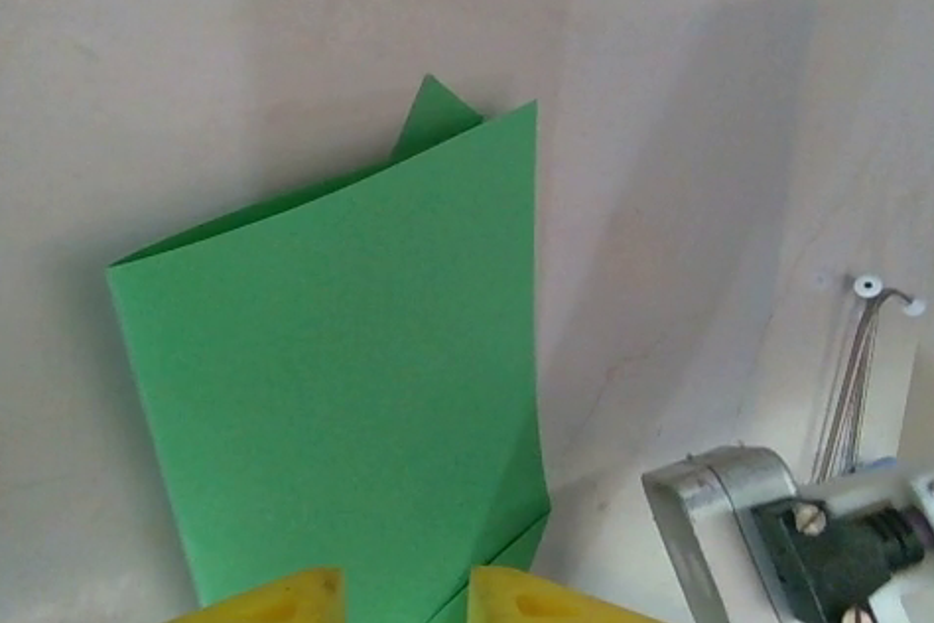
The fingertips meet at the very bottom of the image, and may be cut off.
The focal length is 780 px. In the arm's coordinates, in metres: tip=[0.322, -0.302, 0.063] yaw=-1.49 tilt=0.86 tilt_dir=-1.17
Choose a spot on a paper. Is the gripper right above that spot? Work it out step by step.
Paper: pixel (328, 340)
Spot straight below the gripper: (203, 504)
Gap right in the picture ~ 0.026 m
Gap up in the picture ~ 0.022 m
Picture right, in the arm's axes = (cos(yaw), sin(yaw)) = (cos(-1.49), sin(-1.49)) = (0.081, -0.997)
Picture up, in the arm's axes = (-sin(yaw), cos(yaw)) = (0.997, 0.081)
Move = gap right * picture right + gap up * picture up = 0.026 * (0.081, -0.997) + 0.022 * (0.997, 0.081) = (0.024, -0.024) m
New position = tip + move = (0.322, -0.302) + (0.024, -0.024) = (0.346, -0.326) m
Distance to move = sqrt(0.024**2 + (-0.024)**2) = 0.034 m
Lined up (within 0.02 m)? 0.034 >= 0.02, so no
